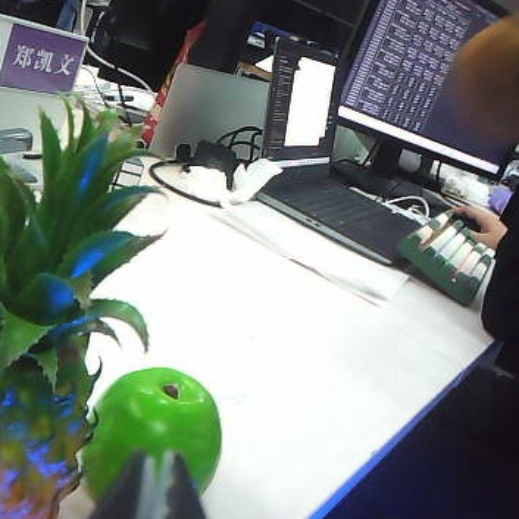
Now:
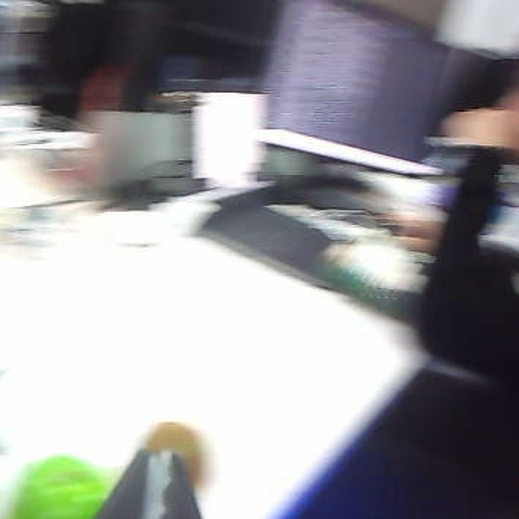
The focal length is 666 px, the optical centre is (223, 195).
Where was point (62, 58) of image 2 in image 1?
[148, 11]
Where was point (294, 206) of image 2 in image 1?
[368, 191]
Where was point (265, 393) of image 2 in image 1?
[340, 354]
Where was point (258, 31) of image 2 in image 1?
[342, 9]
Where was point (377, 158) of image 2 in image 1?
[453, 150]
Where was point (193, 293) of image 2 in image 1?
[264, 252]
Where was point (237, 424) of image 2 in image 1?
[312, 378]
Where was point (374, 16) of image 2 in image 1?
[469, 1]
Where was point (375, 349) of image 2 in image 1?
[451, 331]
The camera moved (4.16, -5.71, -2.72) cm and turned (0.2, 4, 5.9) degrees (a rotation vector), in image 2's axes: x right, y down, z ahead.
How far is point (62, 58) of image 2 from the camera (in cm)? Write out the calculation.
Match in image 1: (148, 11)
Lens distortion: small
With the camera's turn undone = (148, 11) rotated by (-0.2, -4, -5.9) degrees = (82, 23)
Parallax in y = 23 - 58 = -35 px
Pixels from centre = 23 - 195 = -172 px
Depth = (focal length × move down - pixels from centre × move ahead) / parallax = (666 × (-5.71) - (-172) × (-2.72)) / (-35) = (-3802.86 - 467.84) / (-35) = -4270.7 / (-35) = 122.0 cm
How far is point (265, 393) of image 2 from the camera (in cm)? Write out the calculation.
Match in image 1: (340, 354)
Lens distortion: small
With the camera's turn undone = (340, 354) rotated by (-0.2, -4, -5.9) degrees = (308, 344)
Parallax in y = 344 - 393 = -49 px
Pixels from centre = 344 - 195 = 149 px
Depth = (focal length × move down - pixels from centre × move ahead) / parallax = (666 × (-5.71) - 149 × (-2.72)) / (-49) = (-3802.86 - (-405.28)) / (-49) = -3397.58 / (-49) = 69.3 cm
